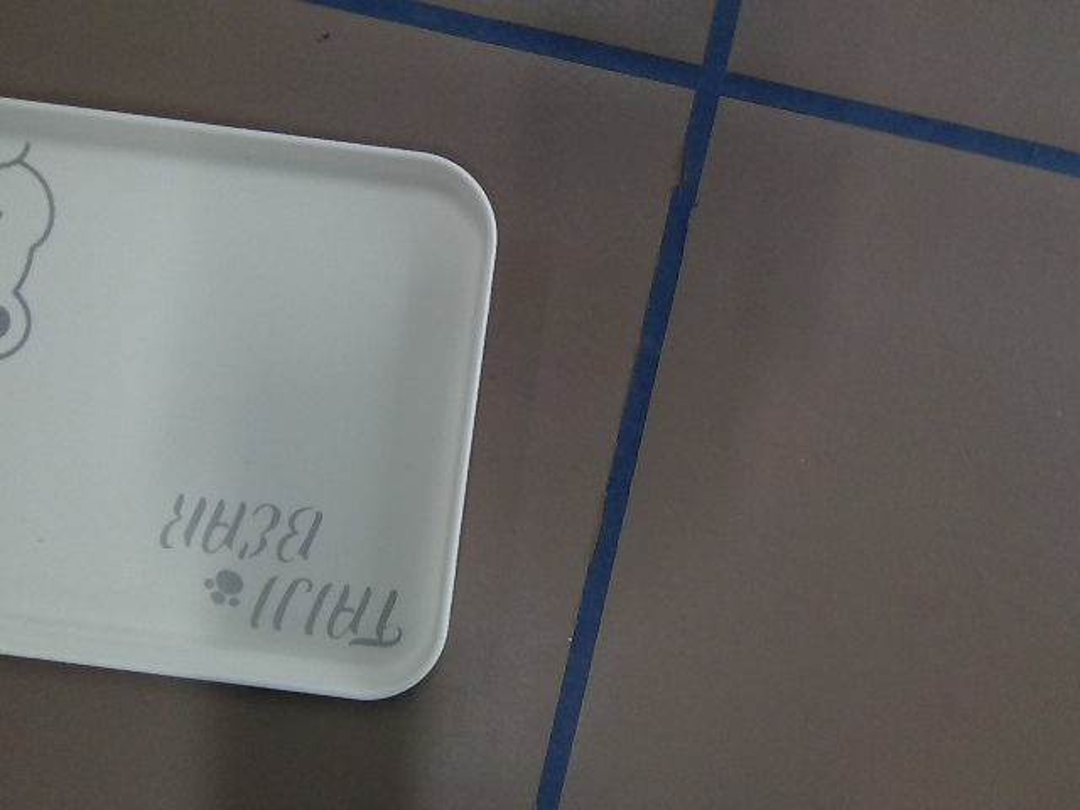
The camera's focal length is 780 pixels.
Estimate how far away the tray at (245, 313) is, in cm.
32.2
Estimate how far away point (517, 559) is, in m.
0.331
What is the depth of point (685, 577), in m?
0.333
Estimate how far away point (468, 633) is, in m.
0.332
